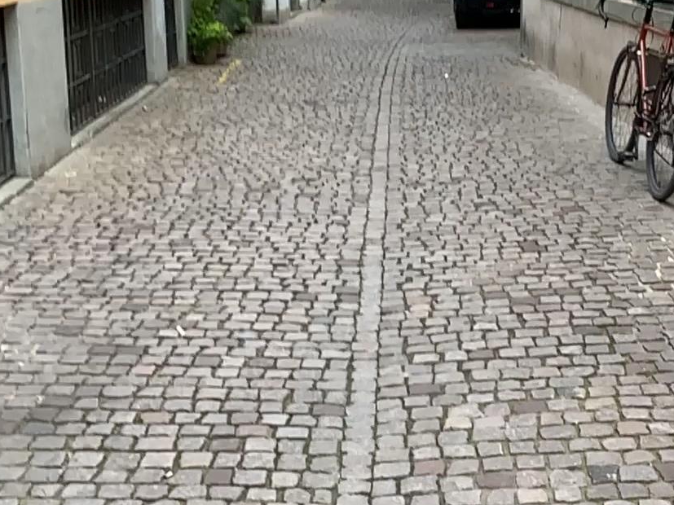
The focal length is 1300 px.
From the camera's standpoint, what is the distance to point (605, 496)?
340 cm

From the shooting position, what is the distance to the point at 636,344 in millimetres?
4513

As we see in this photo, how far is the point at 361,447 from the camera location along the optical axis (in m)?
3.81

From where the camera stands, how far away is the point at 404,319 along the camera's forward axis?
4.94 metres

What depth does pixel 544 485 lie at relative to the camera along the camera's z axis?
3.50m

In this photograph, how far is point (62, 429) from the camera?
156 inches

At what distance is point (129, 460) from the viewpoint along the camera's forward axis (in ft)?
12.3

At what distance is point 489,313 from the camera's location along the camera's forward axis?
496 cm

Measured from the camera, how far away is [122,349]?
4679mm
